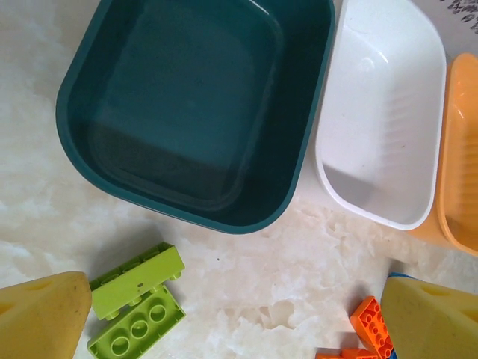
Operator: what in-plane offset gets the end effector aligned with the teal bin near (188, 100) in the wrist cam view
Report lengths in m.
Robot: left by 0.042 metres and up by 0.023 metres
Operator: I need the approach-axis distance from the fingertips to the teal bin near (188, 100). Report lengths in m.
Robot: 0.193 metres
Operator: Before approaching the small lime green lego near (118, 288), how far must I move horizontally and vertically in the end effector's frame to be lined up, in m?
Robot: left by 0.078 metres and down by 0.076 metres
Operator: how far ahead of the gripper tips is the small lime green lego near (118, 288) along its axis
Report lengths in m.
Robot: 0.073 metres
